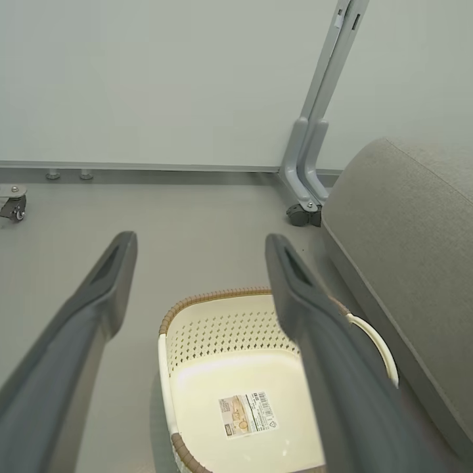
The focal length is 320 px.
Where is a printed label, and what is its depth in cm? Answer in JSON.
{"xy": [247, 416], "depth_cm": 48.9}
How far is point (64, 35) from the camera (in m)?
0.65
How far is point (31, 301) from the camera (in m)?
0.60
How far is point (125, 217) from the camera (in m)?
0.82
